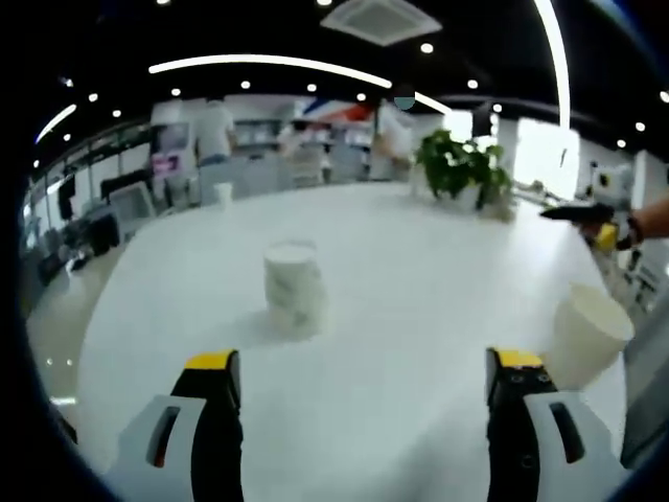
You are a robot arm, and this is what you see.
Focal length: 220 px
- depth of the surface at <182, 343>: 17.4 cm
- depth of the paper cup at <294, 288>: 18.6 cm
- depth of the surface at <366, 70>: 351.0 cm
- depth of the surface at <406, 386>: 16.4 cm
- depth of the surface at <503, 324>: 22.8 cm
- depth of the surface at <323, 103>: 452.5 cm
